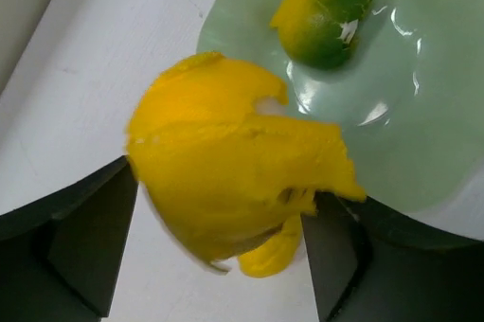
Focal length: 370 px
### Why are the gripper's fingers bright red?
They aren't red; they're black.

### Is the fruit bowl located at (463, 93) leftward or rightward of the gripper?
Right

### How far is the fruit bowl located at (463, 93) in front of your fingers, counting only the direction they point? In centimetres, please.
Approx. 9.9 cm

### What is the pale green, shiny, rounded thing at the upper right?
A plate or shallow bowl

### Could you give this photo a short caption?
Gripper around a crumpled yellow item

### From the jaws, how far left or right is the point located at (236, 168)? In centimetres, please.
Right 0.8 cm

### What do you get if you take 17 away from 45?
Taking 17 away from 45 leaves 28.

